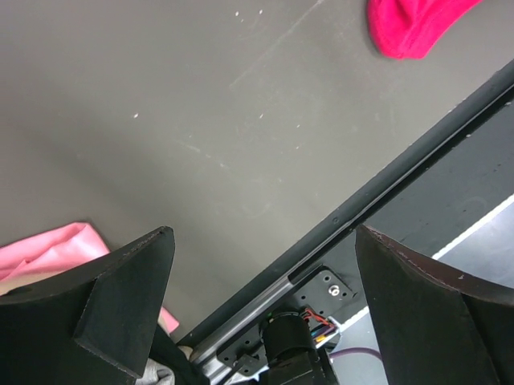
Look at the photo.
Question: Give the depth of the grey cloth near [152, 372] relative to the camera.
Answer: 11.3 inches.

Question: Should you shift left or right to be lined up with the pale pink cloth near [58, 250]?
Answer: Left.

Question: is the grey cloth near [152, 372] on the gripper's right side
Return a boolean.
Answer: False

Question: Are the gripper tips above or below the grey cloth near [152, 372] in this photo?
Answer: Above.

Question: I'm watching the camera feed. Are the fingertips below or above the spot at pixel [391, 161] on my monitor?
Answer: Below.

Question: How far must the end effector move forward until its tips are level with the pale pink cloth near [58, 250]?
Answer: 3.0 inches.

